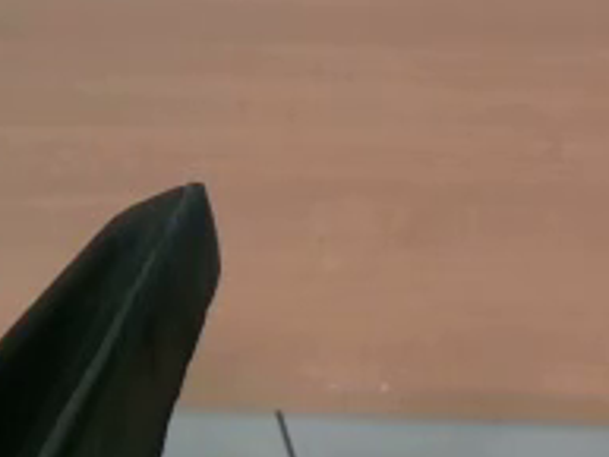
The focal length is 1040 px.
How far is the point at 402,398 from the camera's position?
1.264 ft

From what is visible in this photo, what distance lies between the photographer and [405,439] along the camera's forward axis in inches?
15.35

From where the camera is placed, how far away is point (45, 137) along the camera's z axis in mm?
556

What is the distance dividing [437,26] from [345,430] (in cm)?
27.1

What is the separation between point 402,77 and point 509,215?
125 mm

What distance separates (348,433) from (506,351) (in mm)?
68

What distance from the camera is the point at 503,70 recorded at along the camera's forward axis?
536mm

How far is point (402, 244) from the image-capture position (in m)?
0.449

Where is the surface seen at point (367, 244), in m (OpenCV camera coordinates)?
(0.029, 0.007, 0.453)

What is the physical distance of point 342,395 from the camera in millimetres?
392

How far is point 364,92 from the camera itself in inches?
21.28

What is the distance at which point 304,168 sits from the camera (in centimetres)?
50.1

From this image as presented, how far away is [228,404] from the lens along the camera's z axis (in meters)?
0.399

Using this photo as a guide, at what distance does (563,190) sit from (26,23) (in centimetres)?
34.7

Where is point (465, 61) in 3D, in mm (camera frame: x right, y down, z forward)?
(87, -91, 548)

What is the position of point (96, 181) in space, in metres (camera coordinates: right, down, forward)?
(-0.095, -0.023, 0.520)
